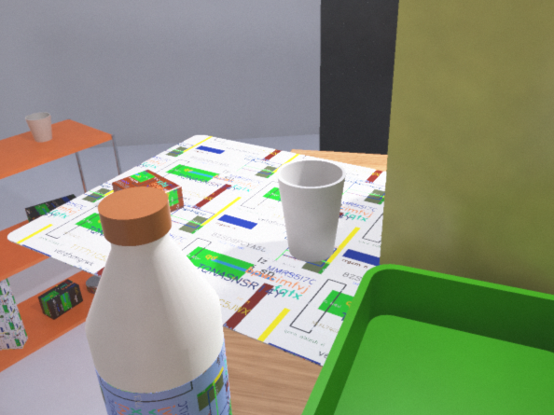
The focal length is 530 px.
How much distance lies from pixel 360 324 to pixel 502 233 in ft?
0.433

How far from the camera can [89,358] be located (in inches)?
67.08

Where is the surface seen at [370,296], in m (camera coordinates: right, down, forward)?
(0.077, 0.072, 0.433)

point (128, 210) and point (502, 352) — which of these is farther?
point (502, 352)

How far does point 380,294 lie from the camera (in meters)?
0.443

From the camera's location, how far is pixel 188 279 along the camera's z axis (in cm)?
24.3

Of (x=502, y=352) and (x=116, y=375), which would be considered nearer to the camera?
(x=116, y=375)

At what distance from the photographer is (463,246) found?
1.465ft

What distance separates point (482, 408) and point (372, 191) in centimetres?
33.6

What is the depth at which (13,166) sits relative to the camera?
1528 mm

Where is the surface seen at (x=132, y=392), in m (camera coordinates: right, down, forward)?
(-0.066, 0.084, 0.241)

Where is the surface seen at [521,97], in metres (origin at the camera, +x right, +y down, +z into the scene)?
(0.169, -0.076, 0.367)

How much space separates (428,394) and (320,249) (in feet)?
0.607

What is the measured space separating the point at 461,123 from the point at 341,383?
0.214 metres

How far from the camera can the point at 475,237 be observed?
43.5 centimetres

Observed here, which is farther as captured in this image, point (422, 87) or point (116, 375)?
point (422, 87)

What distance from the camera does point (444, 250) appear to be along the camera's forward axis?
0.463 meters

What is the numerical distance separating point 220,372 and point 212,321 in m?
0.034

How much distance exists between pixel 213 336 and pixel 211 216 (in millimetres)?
376

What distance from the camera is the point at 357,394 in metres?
0.382

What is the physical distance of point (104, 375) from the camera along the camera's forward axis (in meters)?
0.245
